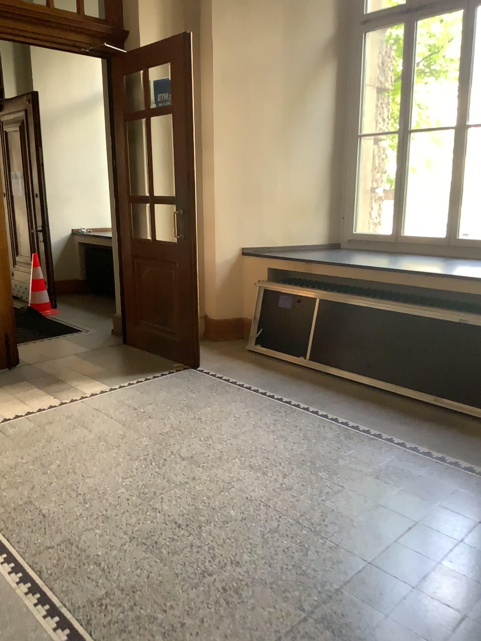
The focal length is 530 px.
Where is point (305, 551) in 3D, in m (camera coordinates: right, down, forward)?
(0.28, 0.99, 2.23)

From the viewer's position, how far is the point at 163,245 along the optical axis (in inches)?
182

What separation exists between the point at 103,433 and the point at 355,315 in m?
2.19

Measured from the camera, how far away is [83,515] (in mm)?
2459

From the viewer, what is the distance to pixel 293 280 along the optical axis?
489 cm

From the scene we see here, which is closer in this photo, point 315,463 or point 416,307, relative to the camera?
point 315,463

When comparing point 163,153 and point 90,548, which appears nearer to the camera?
point 90,548

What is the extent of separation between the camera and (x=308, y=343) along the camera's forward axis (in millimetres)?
4648

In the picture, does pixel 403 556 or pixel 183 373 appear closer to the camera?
pixel 403 556

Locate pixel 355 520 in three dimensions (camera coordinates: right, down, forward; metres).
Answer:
(0.53, 0.95, 2.43)

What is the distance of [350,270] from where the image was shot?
15.1ft

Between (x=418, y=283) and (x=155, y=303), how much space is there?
2.26 meters

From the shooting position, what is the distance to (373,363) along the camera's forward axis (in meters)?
4.21

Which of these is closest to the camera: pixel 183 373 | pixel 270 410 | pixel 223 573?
pixel 223 573

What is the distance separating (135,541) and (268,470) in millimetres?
858

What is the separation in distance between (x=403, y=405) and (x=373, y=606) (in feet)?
6.50

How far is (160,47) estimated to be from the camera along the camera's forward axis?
4199mm

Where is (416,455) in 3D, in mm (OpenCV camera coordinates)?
(1004, 810, 3029)

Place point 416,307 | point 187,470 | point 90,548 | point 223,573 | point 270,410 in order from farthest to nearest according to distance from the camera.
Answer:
point 416,307 > point 270,410 > point 187,470 > point 90,548 > point 223,573

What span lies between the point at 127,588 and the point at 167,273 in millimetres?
2954

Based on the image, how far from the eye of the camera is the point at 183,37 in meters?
4.10

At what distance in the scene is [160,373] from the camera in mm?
4426

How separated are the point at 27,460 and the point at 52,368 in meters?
1.57
